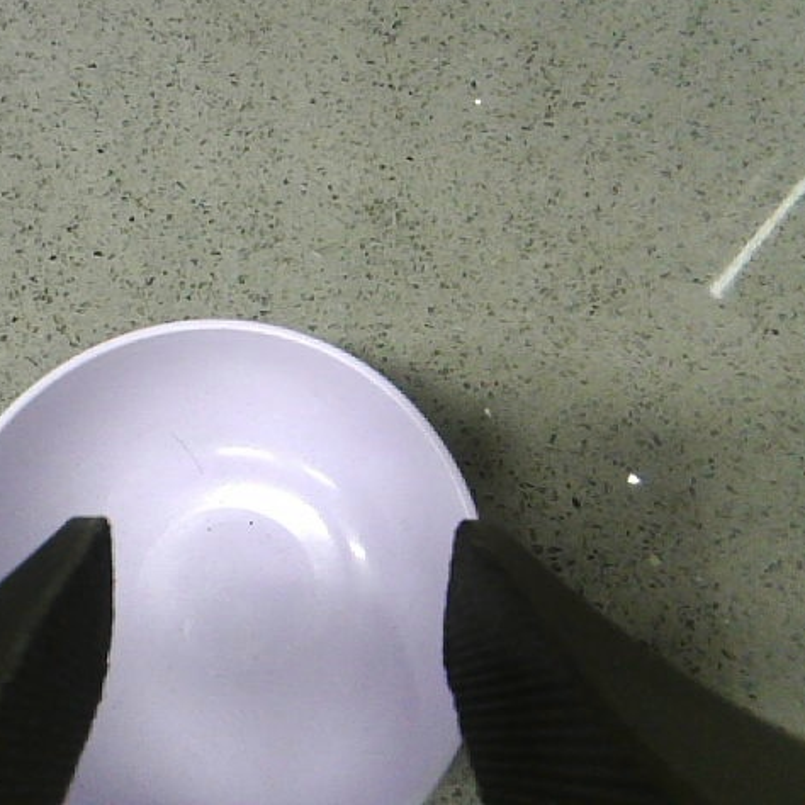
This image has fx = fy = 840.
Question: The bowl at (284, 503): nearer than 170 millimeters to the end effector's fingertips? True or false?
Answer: True.

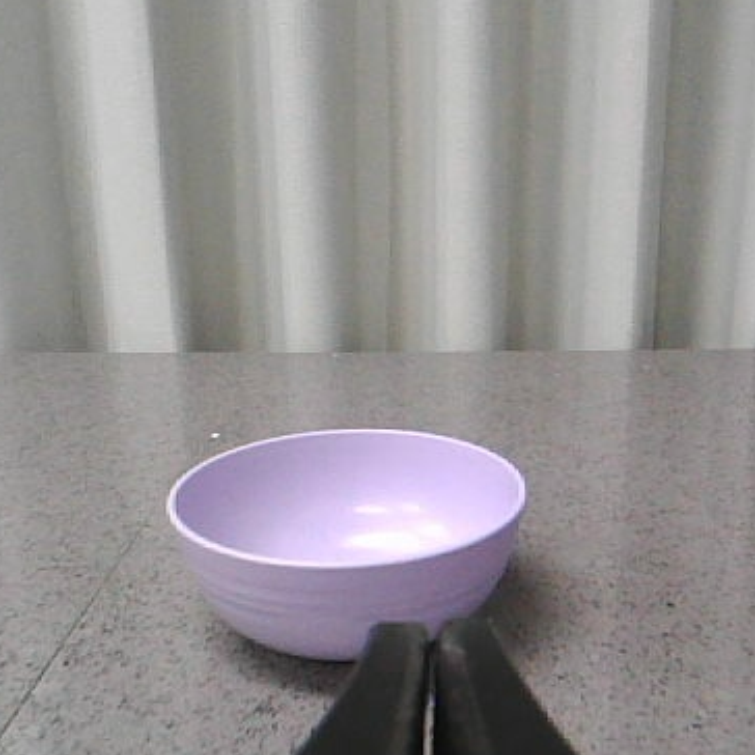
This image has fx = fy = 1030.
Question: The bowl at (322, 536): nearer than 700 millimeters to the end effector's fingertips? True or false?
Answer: True.

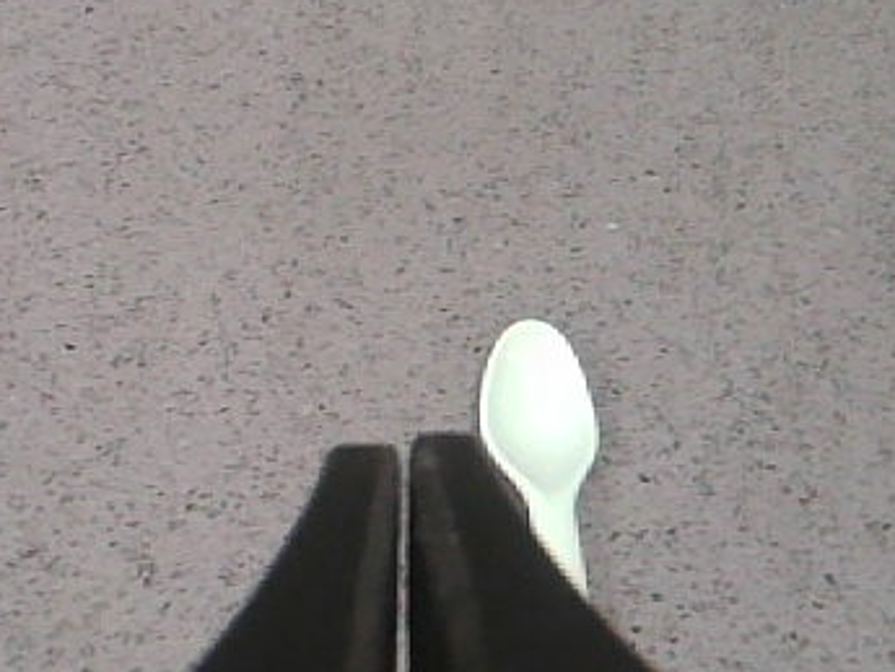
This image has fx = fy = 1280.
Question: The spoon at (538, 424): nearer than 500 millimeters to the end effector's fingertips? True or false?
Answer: True.

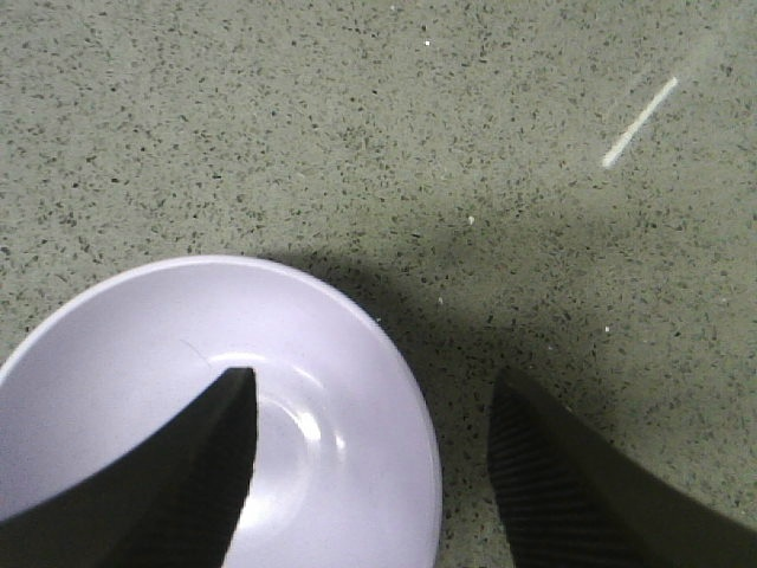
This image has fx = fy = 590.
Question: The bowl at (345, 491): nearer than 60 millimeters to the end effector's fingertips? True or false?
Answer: False.

